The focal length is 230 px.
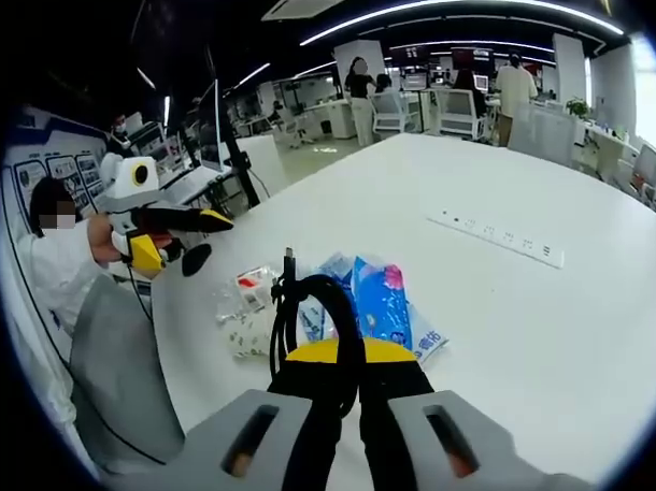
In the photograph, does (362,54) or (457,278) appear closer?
(457,278)

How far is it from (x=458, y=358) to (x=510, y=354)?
0.230 ft

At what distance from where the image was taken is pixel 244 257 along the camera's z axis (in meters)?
0.476

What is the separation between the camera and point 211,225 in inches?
10.29

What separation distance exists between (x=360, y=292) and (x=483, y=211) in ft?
1.093

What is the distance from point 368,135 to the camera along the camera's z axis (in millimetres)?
3228

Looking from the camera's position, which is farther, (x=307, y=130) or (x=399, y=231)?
(x=307, y=130)

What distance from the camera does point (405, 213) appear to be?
1.499ft

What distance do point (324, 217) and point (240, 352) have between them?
1.150 feet

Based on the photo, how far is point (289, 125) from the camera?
4.404m

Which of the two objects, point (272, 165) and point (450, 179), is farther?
point (272, 165)

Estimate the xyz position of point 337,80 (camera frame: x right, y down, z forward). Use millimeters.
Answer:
(149, -4179, 4643)

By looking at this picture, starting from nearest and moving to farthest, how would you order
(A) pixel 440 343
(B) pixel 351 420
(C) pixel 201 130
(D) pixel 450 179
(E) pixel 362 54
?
(B) pixel 351 420 → (A) pixel 440 343 → (D) pixel 450 179 → (C) pixel 201 130 → (E) pixel 362 54

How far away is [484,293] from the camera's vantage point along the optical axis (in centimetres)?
26.2

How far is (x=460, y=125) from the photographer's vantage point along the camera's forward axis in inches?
73.80

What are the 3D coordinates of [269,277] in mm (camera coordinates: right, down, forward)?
(-87, 48, 328)

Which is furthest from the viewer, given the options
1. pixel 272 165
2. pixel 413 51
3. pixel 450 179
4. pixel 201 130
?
pixel 413 51

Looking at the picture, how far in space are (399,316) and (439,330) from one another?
0.186ft

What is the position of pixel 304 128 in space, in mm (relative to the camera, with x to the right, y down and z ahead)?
(-540, -2538, 4471)

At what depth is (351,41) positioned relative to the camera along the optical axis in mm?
3840

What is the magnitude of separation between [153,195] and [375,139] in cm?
355.3

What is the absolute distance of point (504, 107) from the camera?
4.970ft

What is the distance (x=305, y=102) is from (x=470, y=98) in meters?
4.355
